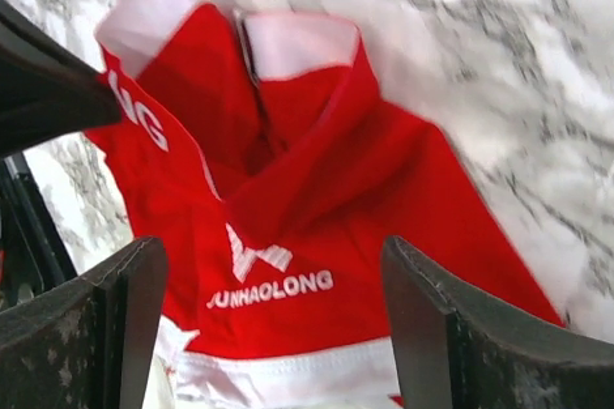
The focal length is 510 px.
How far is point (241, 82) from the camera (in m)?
0.219
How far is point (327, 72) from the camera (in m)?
0.201
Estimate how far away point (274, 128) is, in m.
0.222
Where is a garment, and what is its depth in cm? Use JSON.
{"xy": [276, 320], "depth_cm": 20.4}
